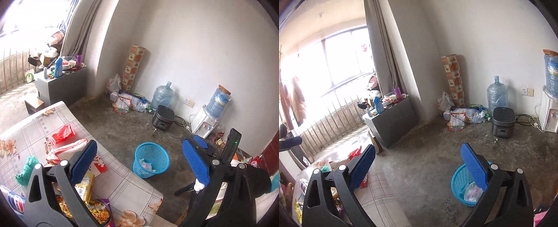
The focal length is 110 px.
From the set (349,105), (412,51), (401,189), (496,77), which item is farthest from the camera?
(349,105)

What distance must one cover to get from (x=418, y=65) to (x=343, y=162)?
1285 mm

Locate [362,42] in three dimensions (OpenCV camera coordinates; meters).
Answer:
(-1.148, -1.523, 1.640)

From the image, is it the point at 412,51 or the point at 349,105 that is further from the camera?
the point at 349,105

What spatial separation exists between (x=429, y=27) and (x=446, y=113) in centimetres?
135.1

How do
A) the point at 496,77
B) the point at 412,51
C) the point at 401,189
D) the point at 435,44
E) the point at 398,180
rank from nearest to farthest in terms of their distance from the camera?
the point at 401,189, the point at 398,180, the point at 496,77, the point at 412,51, the point at 435,44

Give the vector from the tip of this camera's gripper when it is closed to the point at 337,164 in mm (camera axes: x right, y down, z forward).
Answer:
(-253, 119, 113)

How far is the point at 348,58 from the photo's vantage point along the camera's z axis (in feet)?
6.36

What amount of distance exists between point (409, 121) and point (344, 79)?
1943 millimetres

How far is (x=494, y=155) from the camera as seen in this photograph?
645mm

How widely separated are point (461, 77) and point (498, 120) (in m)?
0.88

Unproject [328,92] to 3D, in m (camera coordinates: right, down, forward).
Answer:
(-1.904, -0.499, 1.654)

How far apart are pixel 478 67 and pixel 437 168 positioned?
1244 millimetres

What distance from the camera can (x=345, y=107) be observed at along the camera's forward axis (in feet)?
6.49

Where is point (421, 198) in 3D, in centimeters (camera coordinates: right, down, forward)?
(2.3, 55.6, 56.5)

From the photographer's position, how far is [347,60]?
1923 mm

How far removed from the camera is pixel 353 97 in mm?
2066

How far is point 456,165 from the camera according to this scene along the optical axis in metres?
0.73

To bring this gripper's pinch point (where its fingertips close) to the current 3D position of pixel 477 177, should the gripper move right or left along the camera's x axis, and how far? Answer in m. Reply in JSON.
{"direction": "right", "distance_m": 0.049}

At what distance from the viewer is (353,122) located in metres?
2.15

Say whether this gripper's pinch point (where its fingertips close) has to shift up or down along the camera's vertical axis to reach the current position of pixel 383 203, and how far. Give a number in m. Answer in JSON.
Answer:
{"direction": "down", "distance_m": 0.178}

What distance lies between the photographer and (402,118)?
4.332 ft

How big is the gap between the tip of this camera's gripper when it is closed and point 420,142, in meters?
1.04

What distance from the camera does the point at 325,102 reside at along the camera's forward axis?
5.474 ft

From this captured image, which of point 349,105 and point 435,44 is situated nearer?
point 435,44

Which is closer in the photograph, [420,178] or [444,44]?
[420,178]

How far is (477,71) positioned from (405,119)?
1.13m
